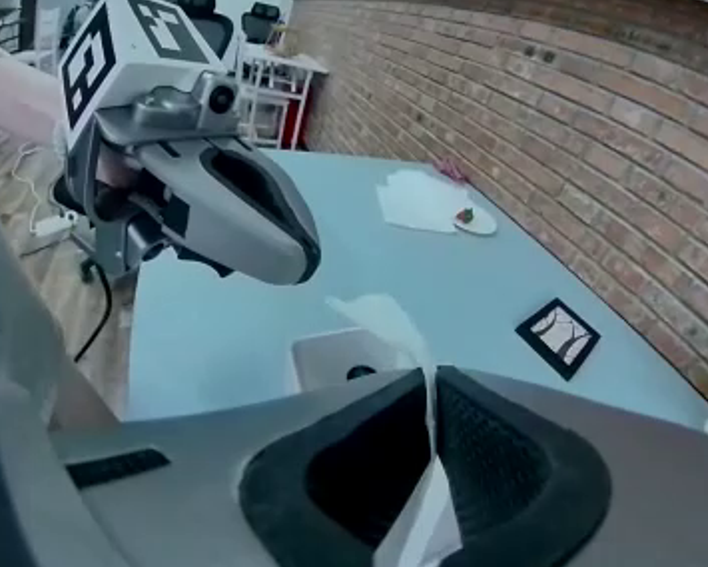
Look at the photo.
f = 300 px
**Which is at a greater distance from the camera, the spot at pixel (559,100) or the spot at pixel (437,62)?**
spot at pixel (437,62)

**How long would a straight line from the spot at pixel (631,68) to the spot at pixel (437,62) be, in inches?**
28.6

**how far apart the spot at pixel (613,88) and the spot at pixel (535,332)
(in inches)**
22.3

**How far does the camera sit from the spot at pixel (613,88), in inches?**
15.9

**Looking at this photo, is the spot at pixel (389,166) or the spot at pixel (631,68) farther from where the picture was taken?**
spot at pixel (389,166)

**Find the distance between the spot at pixel (535,332) and the camera. (in inches)**
16.7

